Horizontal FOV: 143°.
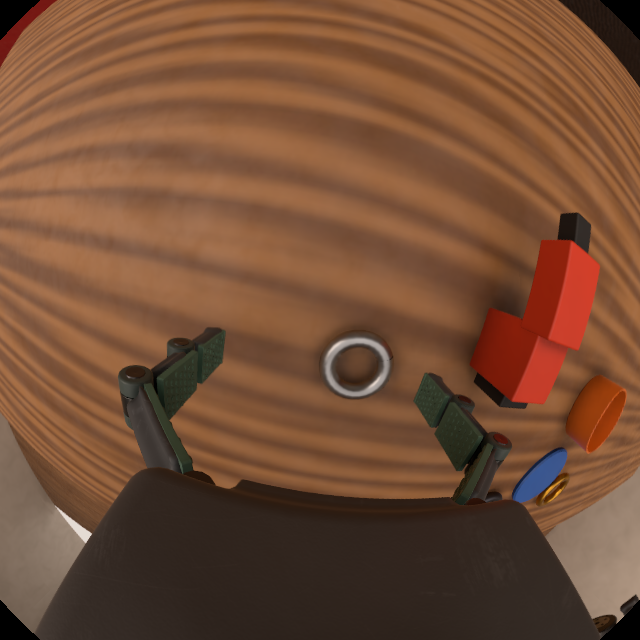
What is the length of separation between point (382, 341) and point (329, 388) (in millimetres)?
55

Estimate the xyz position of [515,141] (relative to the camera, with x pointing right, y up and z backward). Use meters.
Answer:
(0.186, 0.170, -0.150)

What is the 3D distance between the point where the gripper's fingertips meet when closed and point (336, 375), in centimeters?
3.0

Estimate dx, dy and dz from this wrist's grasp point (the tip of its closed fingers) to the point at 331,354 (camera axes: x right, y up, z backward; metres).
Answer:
(0.005, 0.008, -0.020)

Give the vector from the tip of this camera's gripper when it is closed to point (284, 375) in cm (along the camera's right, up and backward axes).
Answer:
(-3.3, -1.3, -3.9)

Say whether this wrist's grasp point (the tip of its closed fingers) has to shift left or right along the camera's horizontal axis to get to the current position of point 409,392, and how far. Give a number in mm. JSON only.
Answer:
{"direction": "right", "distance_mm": 76}

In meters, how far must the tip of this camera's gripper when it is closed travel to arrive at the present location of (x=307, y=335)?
0.04

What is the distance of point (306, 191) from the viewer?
0.559ft

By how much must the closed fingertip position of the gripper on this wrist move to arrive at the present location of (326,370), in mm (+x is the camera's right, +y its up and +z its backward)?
(2, -5, -23)

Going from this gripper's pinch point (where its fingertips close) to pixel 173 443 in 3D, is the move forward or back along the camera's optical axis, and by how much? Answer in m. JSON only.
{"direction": "back", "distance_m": 0.106}

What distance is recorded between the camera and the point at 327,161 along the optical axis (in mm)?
164

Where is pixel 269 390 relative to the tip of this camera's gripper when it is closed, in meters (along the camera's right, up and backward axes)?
(-0.046, -0.027, -0.043)

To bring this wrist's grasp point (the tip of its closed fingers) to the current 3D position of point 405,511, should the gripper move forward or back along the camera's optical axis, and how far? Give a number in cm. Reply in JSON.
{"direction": "back", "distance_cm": 12.6}

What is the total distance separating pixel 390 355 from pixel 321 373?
5.4 cm

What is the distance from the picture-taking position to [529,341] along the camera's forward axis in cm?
13.5

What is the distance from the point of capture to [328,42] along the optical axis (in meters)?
0.13

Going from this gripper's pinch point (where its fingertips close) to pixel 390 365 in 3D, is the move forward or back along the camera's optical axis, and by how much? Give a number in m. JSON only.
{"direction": "forward", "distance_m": 0.022}

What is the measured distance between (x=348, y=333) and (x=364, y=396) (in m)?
0.05

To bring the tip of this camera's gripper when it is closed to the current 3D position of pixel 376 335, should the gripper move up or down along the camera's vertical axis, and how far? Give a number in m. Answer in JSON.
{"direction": "up", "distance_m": 0.021}

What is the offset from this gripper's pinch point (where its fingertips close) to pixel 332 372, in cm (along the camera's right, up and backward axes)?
(0.6, -0.7, -2.4)
